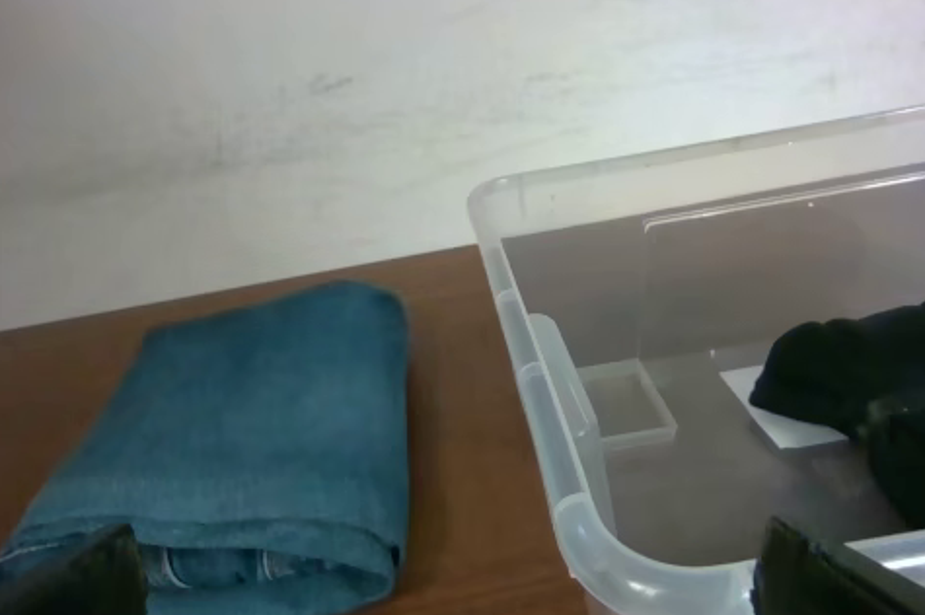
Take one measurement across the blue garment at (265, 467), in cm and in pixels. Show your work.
True size ≈ 19.1 cm
Endpoints: (14, 532), (405, 432)
Size in pixels = √((405 − 14)² + (532 − 432)²) = 404 px
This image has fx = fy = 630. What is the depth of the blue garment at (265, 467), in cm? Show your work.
Distance = focal length × true size / size in pixels = 630 × 19.1 / 404 = 29.8 cm
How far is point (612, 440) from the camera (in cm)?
35.0
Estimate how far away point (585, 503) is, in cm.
14.7
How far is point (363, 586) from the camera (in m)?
0.281
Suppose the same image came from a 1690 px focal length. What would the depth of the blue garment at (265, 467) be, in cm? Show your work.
Distance = focal length × true size / size in pixels = 1690 × 19.1 / 404 = 79.9 cm
